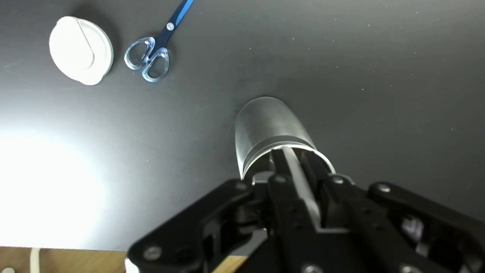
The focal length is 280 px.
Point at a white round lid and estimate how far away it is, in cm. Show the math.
Location: (80, 43)
Endpoints: (66, 74), (95, 25)
Size in the image = sqrt((95 - 66)^2 + (74 - 25)^2) = 57 px
Real size: about 8.7 cm
Depth = focal length * real size / size in the image = 280 * 8.7 / 57 = 42.7 cm
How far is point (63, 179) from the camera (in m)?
0.48
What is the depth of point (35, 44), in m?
0.41
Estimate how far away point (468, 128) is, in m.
0.47
